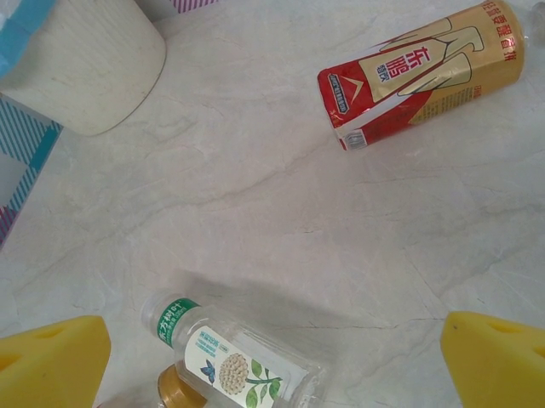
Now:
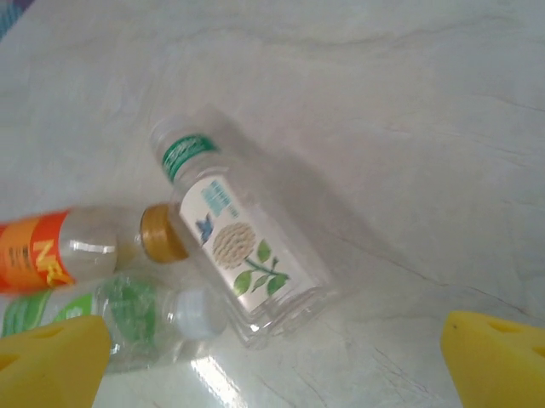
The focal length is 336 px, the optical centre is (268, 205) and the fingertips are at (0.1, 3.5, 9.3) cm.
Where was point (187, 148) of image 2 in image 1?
[173, 314]
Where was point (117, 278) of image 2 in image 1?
out of view
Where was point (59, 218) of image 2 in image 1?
out of view
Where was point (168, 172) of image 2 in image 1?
[165, 340]
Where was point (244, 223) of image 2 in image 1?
[235, 354]
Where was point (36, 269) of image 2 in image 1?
out of view
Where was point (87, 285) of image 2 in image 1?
out of view
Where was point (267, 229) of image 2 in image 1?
[257, 348]
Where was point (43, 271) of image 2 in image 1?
out of view
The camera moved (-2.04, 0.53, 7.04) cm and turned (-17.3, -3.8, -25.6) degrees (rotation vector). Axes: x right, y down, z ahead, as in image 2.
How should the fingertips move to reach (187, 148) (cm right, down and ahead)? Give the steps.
Match in image 1: (173, 314)
Lens distortion: small, but the point shifts too little to triangulate reliably
Depth by eye ≈ 21.2 cm
Right of the camera = (x - centre x) · depth / focal length = (187 - 268) · 21.2 / 336 = -5.1 cm
Down from the camera = (y - centre y) · depth / focal length = (148 - 205) · 21.2 / 336 = -3.6 cm
From the fingertips = (right, down, depth) - fingertips = (-5.1, -3.6, 21.2) - (0.1, 3.5, 9.3) = (-5.2, -7.1, 11.9) cm
Would closing now pinch that exact spot? no
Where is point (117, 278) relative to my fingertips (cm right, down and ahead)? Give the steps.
Match in image 1: out of view, so can't triangulate
Depth by eye ≈ 20.4 cm
Right of the camera = (x - centre x) · depth / focal length = (117 - 268) · 20.4 / 336 = -9.2 cm
Down from the camera = (y - centre y) · depth / focal length = (278 - 205) · 20.4 / 336 = 4.4 cm
From the fingertips = (right, down, depth) - fingertips = (-9.2, 4.4, 20.4) - (0.1, 3.5, 9.3) = (-9.3, 0.9, 11.1) cm
Would closing now pinch that exact spot? no
